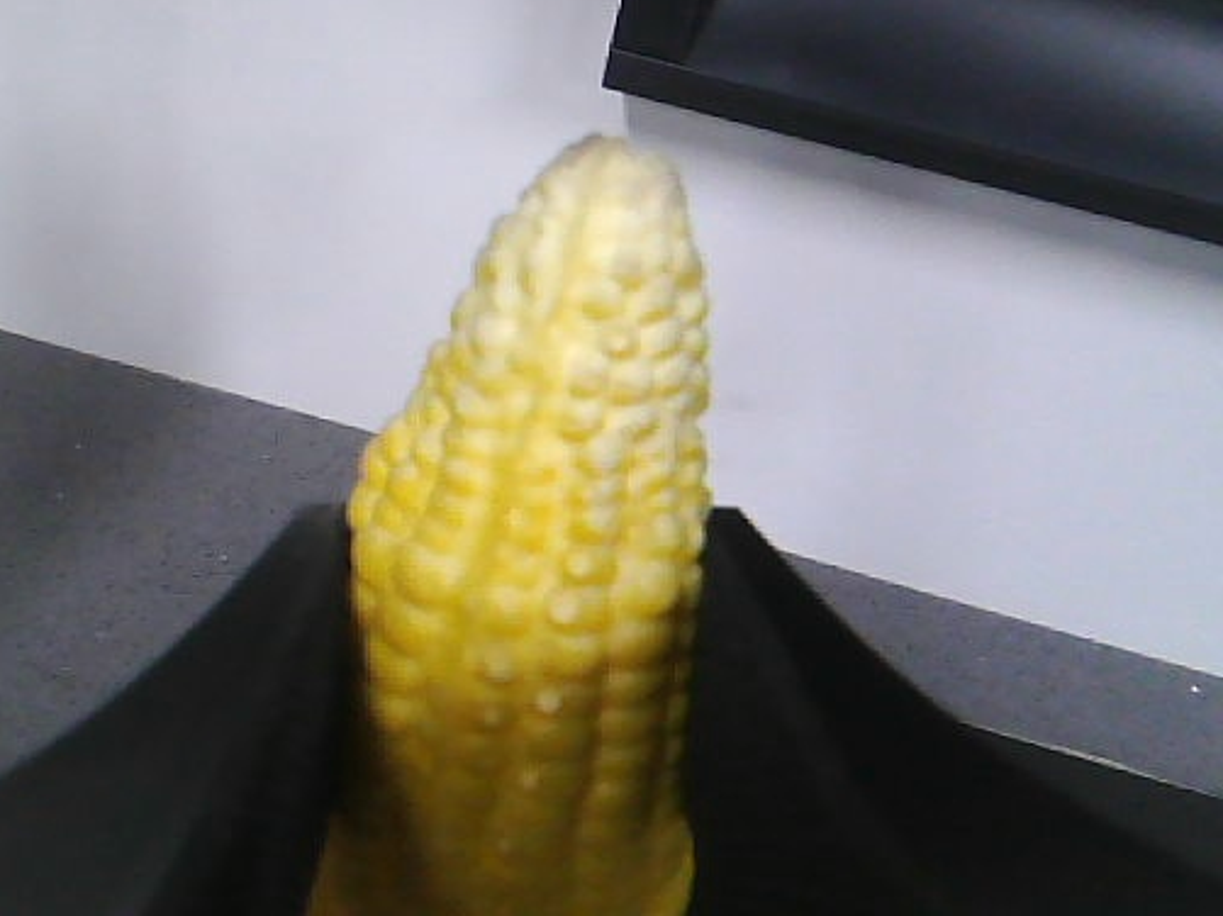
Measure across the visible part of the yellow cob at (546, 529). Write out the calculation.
True size ≈ 3.2 cm
Opposite edges: (352, 521), (703, 537)
Size in the image = √((703 - 352)² + (537 - 521)²) = 351 px
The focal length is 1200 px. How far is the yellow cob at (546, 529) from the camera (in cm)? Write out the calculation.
Distance = focal length × true size / size in the image = 1200 × 3.2 / 351 = 10.9 cm
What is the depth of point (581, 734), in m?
0.104
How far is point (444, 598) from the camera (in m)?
0.104
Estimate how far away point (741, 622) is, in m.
0.098
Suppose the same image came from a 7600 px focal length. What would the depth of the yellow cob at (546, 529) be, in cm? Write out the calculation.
Distance = focal length × true size / size in the image = 7600 × 3.2 / 351 = 69.3 cm
